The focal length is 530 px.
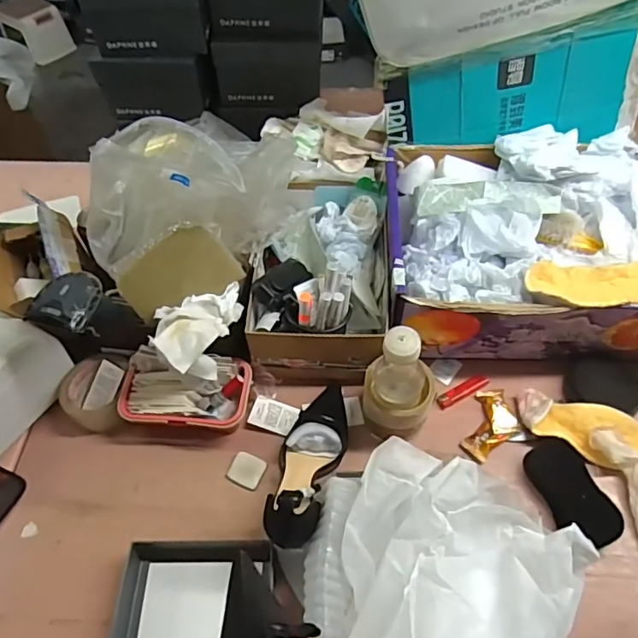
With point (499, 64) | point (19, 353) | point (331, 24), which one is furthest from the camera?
point (331, 24)

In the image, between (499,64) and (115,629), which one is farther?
(499,64)

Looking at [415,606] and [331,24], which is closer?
[415,606]

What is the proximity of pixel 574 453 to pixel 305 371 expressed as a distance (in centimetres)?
35.2

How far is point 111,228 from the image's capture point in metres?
0.674

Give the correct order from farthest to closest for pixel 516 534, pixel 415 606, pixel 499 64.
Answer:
pixel 499 64 > pixel 516 534 > pixel 415 606

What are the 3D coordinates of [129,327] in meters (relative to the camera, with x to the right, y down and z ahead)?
(-0.274, 0.012, 0.768)

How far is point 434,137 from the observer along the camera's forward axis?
0.814m

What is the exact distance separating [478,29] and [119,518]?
75.9 cm

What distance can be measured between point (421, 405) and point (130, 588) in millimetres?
390

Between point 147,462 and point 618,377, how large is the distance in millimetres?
631

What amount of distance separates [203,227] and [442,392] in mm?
392

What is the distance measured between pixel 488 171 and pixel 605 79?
19.1 cm

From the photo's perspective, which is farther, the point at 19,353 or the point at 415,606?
the point at 19,353

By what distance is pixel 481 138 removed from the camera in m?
0.811

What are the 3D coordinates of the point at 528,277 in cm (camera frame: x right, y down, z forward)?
(26.2, -5.2, 66.2)

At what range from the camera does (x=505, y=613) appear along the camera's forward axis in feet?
1.440

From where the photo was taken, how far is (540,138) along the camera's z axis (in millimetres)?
777

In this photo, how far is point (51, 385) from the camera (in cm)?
72.2

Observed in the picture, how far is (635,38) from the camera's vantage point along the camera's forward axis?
0.689 meters

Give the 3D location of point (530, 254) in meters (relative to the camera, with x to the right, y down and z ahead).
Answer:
(0.274, -0.084, 0.689)

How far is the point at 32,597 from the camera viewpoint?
605 mm

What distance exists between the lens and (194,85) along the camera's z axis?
89.7cm
